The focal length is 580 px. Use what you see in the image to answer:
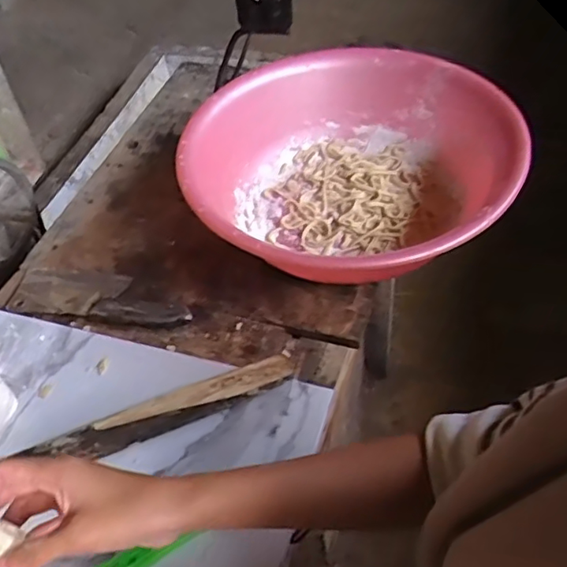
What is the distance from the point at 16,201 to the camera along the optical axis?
109.2 cm

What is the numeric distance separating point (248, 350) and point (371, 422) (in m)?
0.963

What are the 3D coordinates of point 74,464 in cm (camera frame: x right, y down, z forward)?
(-12.5, 10.9, 34.8)

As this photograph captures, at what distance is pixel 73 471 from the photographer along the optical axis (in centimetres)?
34.6

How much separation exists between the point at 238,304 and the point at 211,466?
0.212m

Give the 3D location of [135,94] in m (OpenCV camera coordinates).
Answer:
(-0.569, -0.726, 2.229)

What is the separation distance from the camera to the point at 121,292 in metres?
0.729

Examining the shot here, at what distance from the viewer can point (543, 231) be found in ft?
4.840

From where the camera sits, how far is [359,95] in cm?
85.1

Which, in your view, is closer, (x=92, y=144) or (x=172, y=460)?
(x=172, y=460)

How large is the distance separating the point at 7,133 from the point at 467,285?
1588mm

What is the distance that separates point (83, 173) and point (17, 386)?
148.6cm

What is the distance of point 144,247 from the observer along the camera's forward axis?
77.3 cm

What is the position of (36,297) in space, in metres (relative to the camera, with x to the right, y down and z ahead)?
(-0.309, 0.018, 0.728)

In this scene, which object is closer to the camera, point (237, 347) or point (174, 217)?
point (237, 347)

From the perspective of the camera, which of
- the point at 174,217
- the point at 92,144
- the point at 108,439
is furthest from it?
the point at 92,144

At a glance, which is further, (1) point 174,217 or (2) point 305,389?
(1) point 174,217

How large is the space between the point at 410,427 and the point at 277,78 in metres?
0.987

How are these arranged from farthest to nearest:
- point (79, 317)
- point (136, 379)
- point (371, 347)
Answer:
point (371, 347)
point (79, 317)
point (136, 379)

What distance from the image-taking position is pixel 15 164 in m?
1.147

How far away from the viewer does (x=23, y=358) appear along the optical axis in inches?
25.43

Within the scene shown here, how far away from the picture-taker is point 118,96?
216.9 centimetres

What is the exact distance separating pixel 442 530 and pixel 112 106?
2.115 metres
